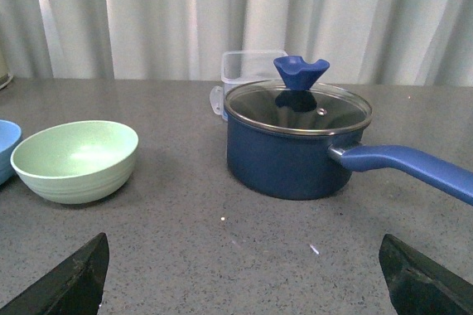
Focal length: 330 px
In this picture, the whole pot near (296, 149) is positioned, with respect to the long handle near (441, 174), to the left.
Carrying the green bowl near (73, 163) to the long handle means a horizontal move to the right in the frame.
the depth move for the green bowl near (73, 163) to reach the long handle, relative to the camera, is closer
